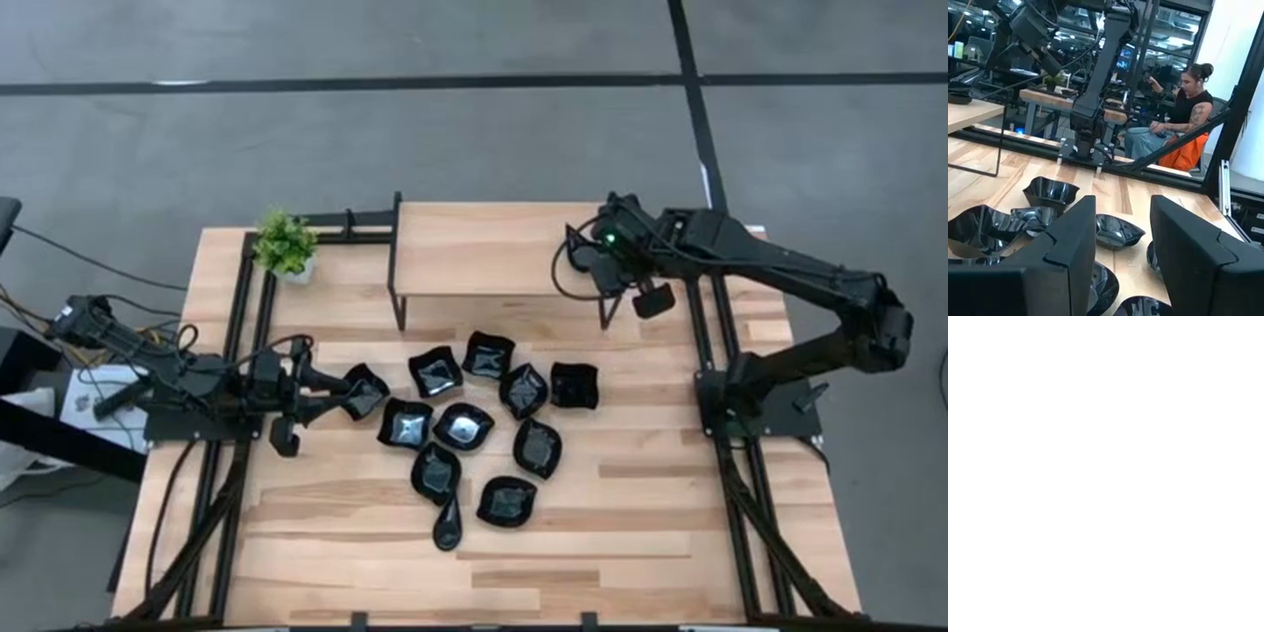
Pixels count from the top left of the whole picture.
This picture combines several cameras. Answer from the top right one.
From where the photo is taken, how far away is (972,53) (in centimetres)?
388.4

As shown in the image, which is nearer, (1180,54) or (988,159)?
(988,159)

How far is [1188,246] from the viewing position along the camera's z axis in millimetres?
72

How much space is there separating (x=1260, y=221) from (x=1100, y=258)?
0.580m

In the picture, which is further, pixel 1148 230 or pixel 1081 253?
pixel 1148 230

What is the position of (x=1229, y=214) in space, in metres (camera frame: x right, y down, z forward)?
(0.292, 0.134, 0.678)

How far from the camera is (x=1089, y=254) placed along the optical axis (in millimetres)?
85

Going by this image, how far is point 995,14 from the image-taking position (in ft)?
1.523

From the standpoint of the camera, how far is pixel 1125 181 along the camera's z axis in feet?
2.385

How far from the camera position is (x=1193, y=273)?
0.232ft

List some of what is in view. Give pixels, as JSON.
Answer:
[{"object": "seated person", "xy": [1189, 105]}]

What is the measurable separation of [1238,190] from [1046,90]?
5.510 feet

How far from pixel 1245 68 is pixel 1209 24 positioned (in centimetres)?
379.5

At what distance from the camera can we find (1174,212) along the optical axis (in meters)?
0.089

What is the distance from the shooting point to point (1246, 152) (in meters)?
3.698

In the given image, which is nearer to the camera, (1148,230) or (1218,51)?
(1148,230)

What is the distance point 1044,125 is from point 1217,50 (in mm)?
2677

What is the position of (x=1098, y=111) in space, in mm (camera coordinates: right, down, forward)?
(-19, -114, 709)
